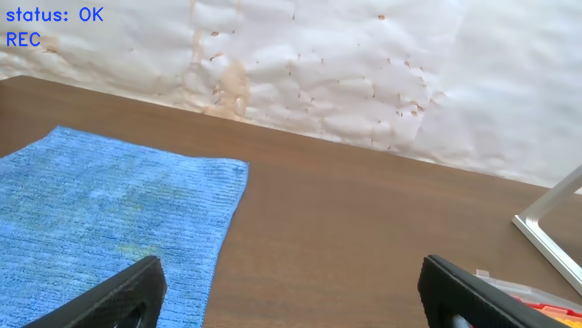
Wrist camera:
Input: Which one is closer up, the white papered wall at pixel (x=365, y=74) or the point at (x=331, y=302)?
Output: the point at (x=331, y=302)
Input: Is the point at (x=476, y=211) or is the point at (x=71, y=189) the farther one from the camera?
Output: the point at (x=476, y=211)
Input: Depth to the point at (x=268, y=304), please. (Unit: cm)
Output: about 27.4 cm
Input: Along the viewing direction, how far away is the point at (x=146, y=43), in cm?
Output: about 55.9 cm
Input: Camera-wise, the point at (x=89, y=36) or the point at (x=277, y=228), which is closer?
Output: the point at (x=277, y=228)
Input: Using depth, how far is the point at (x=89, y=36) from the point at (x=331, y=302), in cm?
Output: about 62.9 cm
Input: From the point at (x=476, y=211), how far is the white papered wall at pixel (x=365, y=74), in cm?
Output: about 31.4 cm
